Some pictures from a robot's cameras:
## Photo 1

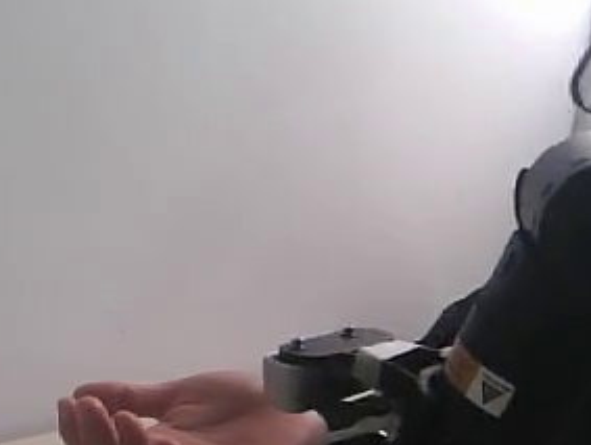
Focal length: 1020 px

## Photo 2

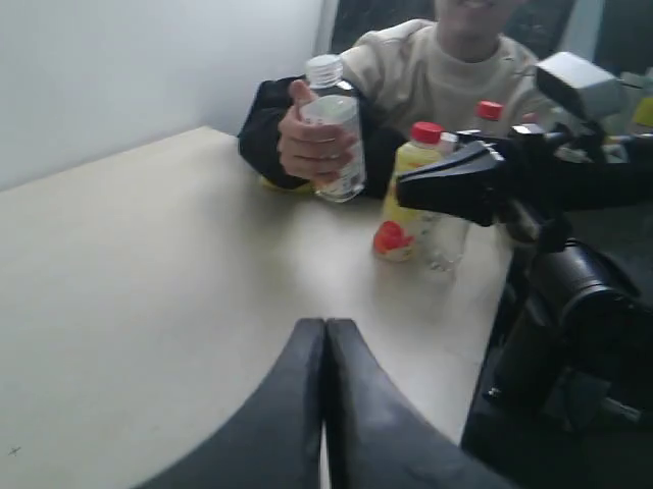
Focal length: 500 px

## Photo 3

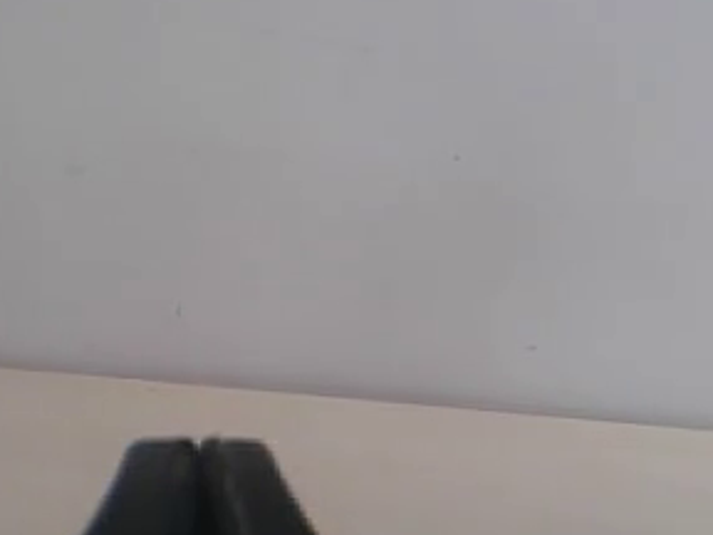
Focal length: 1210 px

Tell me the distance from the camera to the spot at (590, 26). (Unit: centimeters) The spot at (590, 26) sits about 73.0 centimetres away.
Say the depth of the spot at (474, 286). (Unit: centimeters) The depth is 78.3 centimetres.
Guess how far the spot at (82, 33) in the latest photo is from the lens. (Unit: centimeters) Depth: 63.0 centimetres.
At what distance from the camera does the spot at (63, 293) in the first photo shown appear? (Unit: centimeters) About 84.5 centimetres from the camera.
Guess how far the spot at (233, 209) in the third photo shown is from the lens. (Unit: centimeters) That's 70.5 centimetres.
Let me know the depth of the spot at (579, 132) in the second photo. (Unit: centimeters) 34.8 centimetres.
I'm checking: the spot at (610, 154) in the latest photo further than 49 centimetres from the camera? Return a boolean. True
